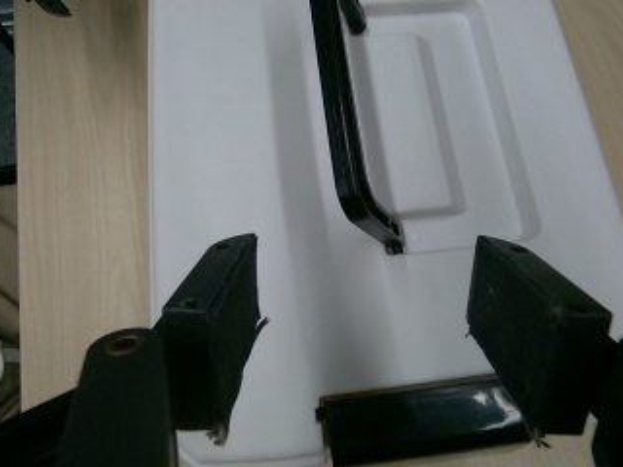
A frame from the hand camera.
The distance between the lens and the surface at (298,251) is 14.7 cm.
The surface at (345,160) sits 11.5 cm from the camera.
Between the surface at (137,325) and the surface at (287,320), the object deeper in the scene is the surface at (137,325).
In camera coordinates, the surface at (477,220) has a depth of 15.7 cm.
